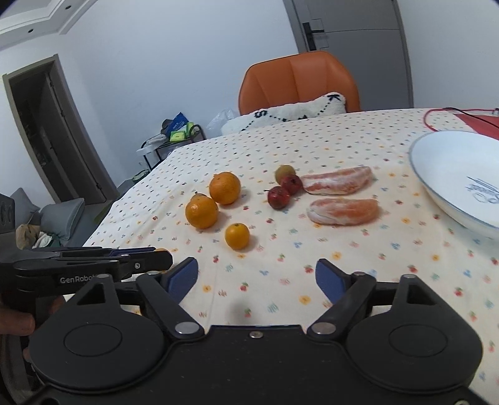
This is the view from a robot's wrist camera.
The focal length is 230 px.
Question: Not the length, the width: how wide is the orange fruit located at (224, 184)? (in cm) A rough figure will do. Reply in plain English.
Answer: 4 cm or so.

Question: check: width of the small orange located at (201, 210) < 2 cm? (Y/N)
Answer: N

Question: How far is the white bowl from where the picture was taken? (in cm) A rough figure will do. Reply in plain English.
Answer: Around 21 cm.

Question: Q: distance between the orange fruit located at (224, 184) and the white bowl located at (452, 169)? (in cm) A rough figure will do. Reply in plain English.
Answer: ~29 cm

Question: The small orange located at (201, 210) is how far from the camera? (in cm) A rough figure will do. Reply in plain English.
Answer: 26 cm.

